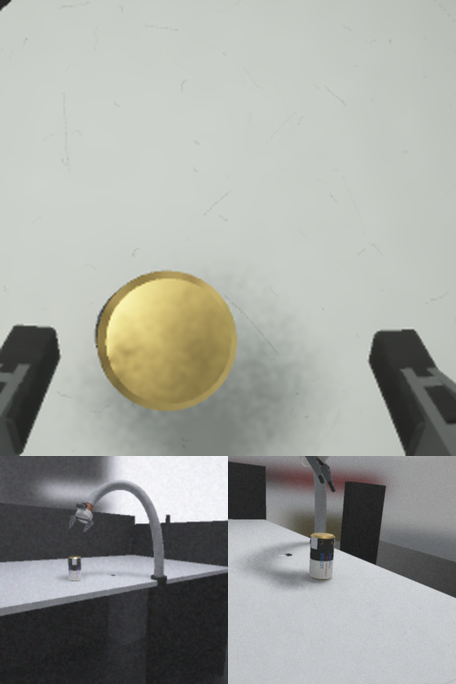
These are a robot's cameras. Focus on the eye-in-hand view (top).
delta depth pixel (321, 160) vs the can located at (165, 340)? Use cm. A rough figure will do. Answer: 18
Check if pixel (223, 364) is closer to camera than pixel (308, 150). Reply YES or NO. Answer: YES
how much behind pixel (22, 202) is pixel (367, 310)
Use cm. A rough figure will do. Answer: 6
